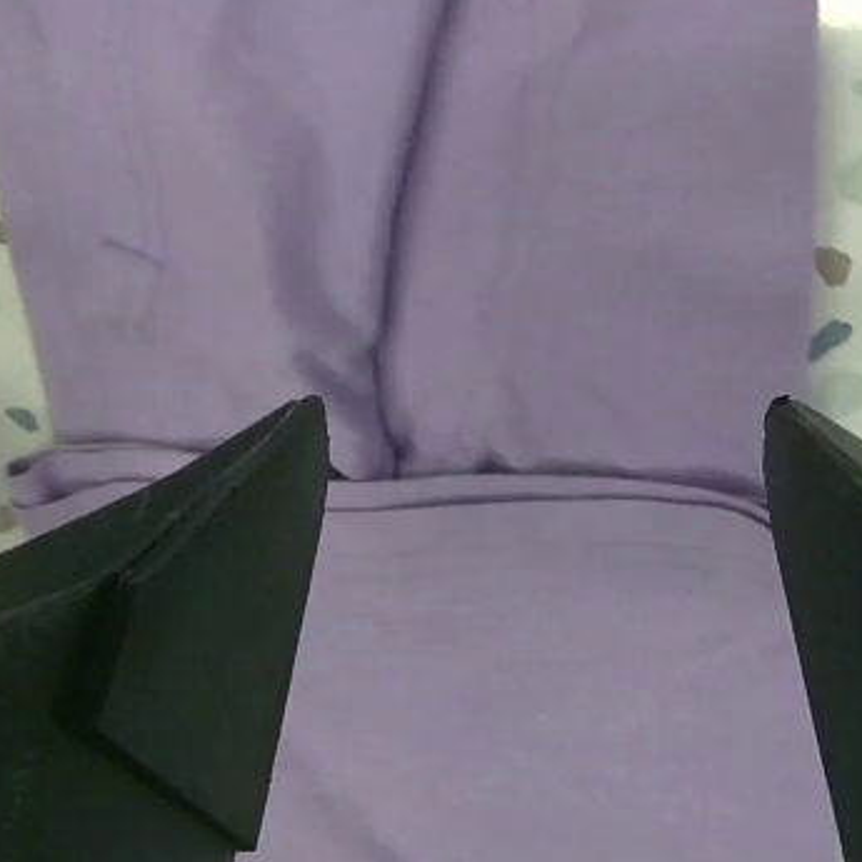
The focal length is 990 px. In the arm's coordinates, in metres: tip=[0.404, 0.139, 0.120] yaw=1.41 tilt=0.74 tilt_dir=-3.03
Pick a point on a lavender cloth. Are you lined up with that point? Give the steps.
Lavender cloth: at (391, 13)
Going straight down, the gripper lands at: (647, 305)
Error right in the image ≈ -0.067 m
Error up in the image ≈ 0.074 m
Image right, in the arm's axes = (cos(yaw), sin(yaw)) = (cos(1.41), sin(1.41)) = (0.160, 0.987)
Image up, in the arm's axes = (-sin(yaw), cos(yaw)) = (-0.987, 0.160)
Move = error right * image right + error up * image up = -0.067 * (0.160, 0.987) + 0.074 * (-0.987, 0.160) = (-0.084, -0.054) m
Goal = tip + move = (0.404, 0.139) + (-0.084, -0.054) = (0.320, 0.085) m
Length of the move = sqrt((-0.084)^2 + (-0.054)^2) = 0.100 m
Lined up (within 0.02 m)? 0.100 >= 0.02, so no
